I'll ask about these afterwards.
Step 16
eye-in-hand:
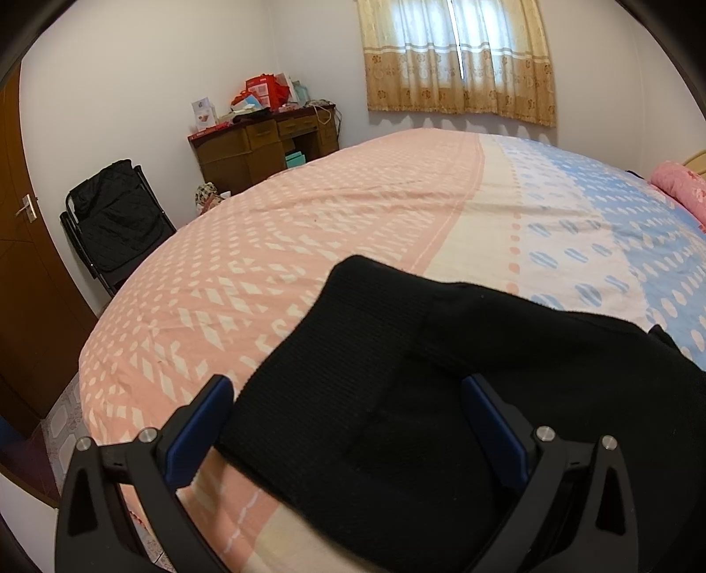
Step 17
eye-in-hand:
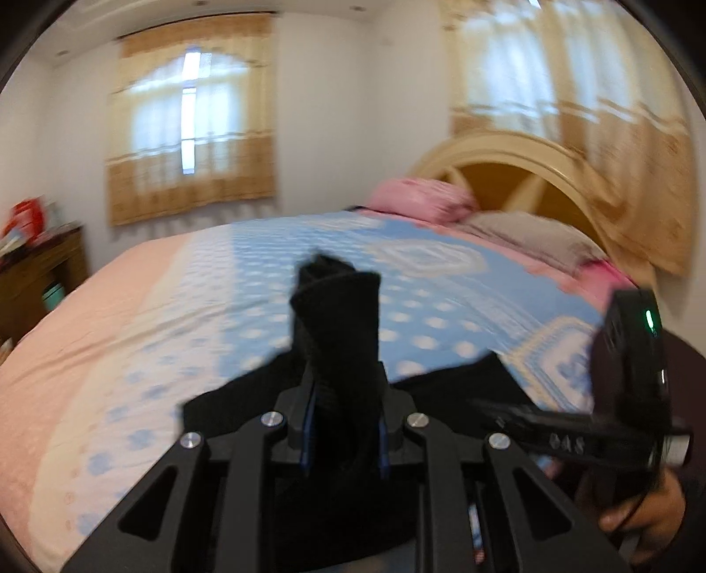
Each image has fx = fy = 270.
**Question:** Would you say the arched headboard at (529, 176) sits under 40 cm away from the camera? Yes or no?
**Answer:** no

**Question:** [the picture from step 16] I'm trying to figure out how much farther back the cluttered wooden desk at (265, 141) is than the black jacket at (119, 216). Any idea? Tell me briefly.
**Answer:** Approximately 38.9 cm.

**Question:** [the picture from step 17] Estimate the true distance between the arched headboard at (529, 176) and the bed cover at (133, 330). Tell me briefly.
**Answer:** It comes to 149.7 cm.

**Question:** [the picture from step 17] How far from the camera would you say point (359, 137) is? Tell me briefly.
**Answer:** The camera is 218.6 cm from point (359, 137).

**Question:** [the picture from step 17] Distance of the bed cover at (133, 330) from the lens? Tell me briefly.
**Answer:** About 37.0 cm from the camera.

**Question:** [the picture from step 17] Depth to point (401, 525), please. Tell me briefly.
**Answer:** 13.6 cm.

